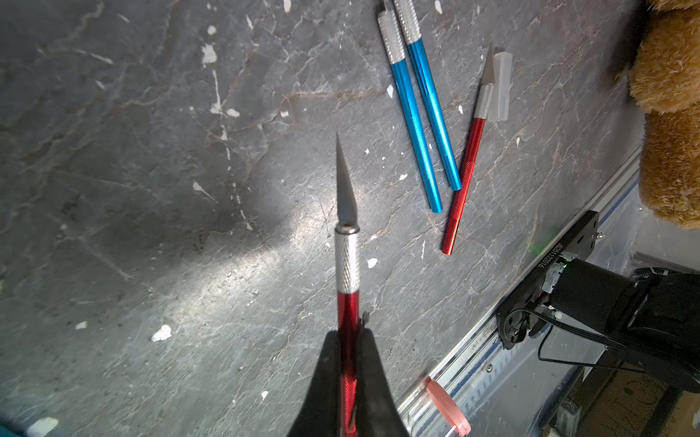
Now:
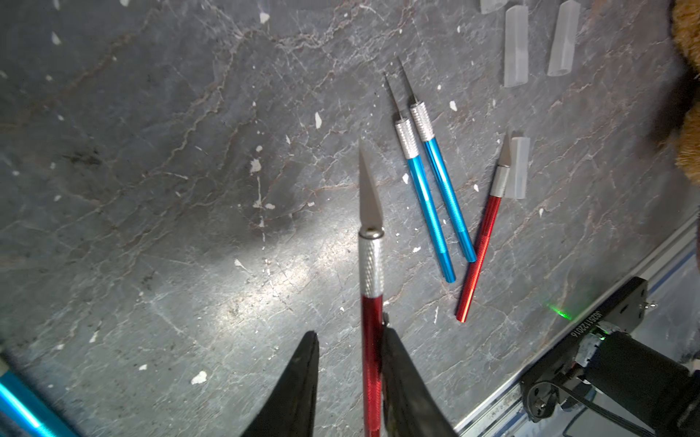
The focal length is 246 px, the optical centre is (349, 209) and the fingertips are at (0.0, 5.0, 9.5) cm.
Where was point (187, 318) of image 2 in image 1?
[136, 259]
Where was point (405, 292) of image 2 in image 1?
[393, 225]
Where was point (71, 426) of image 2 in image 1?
out of view
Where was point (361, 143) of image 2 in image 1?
[340, 40]
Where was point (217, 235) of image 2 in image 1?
[165, 147]
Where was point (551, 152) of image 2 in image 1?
[529, 76]
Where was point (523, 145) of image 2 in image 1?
[506, 61]
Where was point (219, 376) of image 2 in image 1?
[188, 329]
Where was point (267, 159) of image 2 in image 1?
[223, 46]
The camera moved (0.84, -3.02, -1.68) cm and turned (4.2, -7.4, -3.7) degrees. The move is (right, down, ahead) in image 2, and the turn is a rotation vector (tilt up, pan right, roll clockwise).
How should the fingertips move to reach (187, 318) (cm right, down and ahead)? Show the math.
Same point in image 1: (136, 259)
Lens distortion: small
Without the rotation = (136, 259) rotated by (-4.2, 7.4, 3.7) degrees = (181, 260)
Disparity in y = 260 - 318 = -58 px
Pixels from centre = 260 - 209 = 51 px
Depth = (focal length * move down - pixels from centre * move ahead) / disparity = (246 * (-3.02) - 51 * (-1.68)) / (-58) = (-742.92 - (-85.68)) / (-58) = -657.24 / (-58) = 11.3 cm
Right of the camera: about -7.5 cm
Down from the camera: about 4.7 cm
From the fingertips = (right, down, depth) - fingertips = (-7.5, 4.7, 11.3) - (0.0, 5.0, 9.5) = (-7.5, -0.3, 1.8) cm
Between the fingers? no
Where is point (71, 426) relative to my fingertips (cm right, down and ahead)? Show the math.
Same point in image 1: out of view, so can't triangulate
Depth by eye: about 11.6 cm
Right of the camera: about -13.2 cm
Down from the camera: about 9.6 cm
From the fingertips = (right, down, depth) - fingertips = (-13.2, 9.6, 11.6) - (0.0, 5.0, 9.5) = (-13.2, 4.6, 2.1) cm
Between the fingers? no
